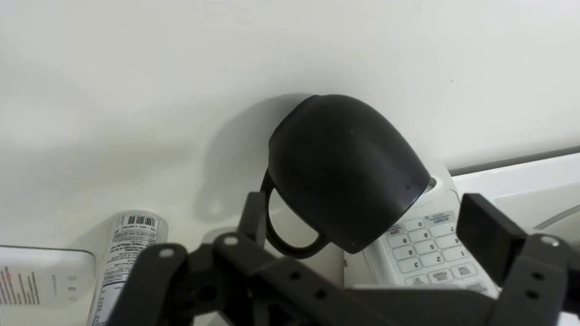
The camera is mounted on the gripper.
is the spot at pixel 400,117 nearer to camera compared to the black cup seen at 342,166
No
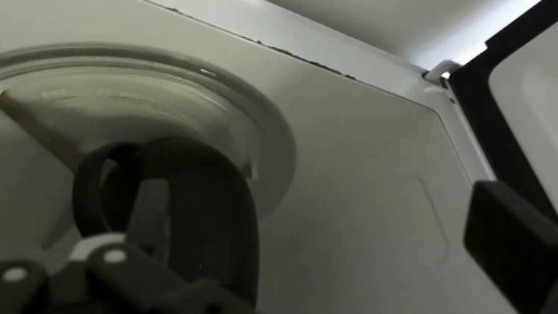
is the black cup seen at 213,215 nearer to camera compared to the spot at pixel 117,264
No
